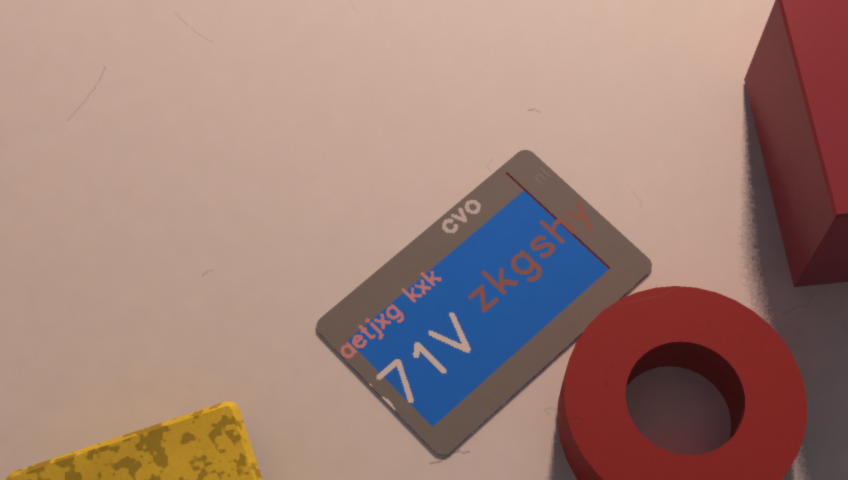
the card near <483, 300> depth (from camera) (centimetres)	43
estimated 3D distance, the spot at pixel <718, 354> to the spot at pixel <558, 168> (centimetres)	8
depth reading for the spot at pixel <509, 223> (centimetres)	45
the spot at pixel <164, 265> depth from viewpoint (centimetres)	44
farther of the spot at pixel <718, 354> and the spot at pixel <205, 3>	spot at pixel <205, 3>
